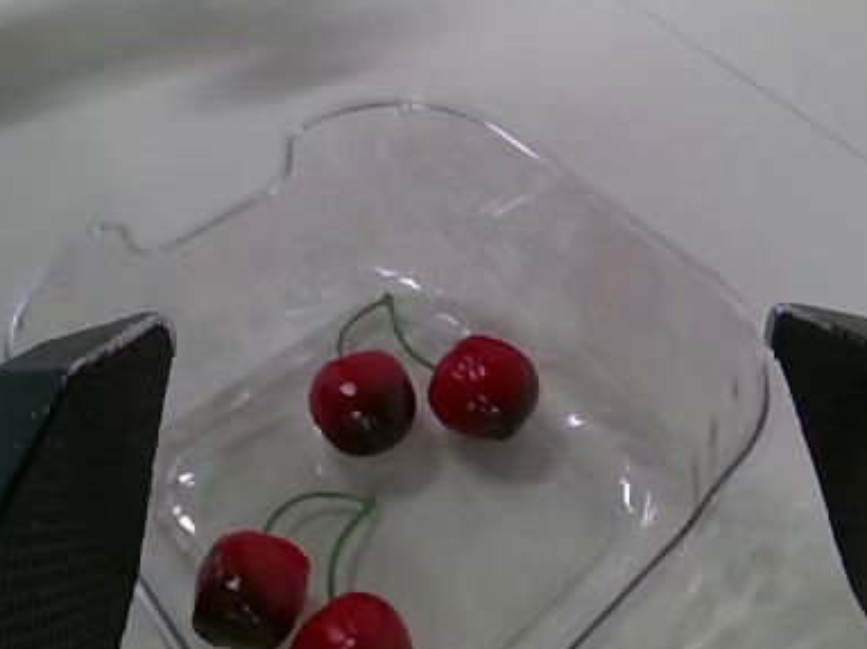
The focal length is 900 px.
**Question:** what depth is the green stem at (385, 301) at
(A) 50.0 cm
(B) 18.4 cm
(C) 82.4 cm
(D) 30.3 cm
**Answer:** (D)

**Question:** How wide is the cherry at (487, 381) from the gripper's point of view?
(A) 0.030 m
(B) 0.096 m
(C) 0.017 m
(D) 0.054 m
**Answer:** (A)

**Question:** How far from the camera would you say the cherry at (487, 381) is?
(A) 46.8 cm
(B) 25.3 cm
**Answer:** (B)

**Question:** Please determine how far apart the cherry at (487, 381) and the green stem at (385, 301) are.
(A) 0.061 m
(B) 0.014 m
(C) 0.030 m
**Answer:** (A)

